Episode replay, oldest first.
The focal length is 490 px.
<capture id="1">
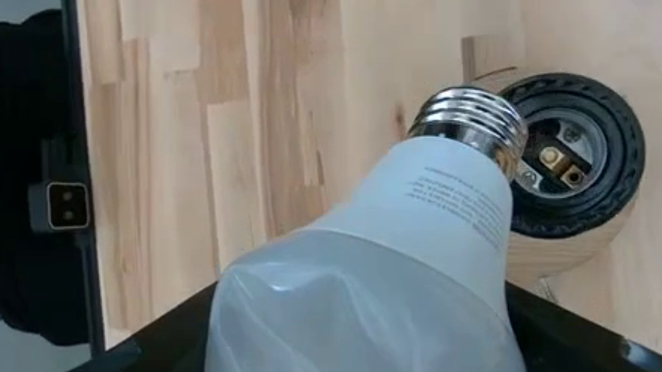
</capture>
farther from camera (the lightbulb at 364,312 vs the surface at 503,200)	surface at 503,200
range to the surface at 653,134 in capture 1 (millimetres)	326
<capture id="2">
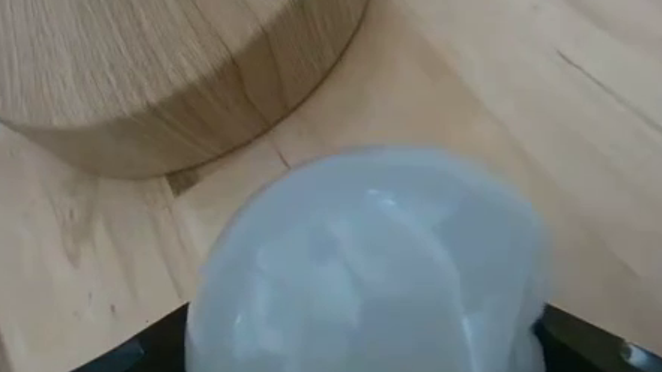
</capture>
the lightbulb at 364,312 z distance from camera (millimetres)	69
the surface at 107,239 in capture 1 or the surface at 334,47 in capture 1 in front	surface at 334,47 in capture 1
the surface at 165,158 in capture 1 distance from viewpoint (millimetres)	445
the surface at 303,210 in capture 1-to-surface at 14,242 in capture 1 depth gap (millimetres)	365
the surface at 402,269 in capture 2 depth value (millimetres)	72
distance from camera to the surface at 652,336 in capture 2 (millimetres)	100
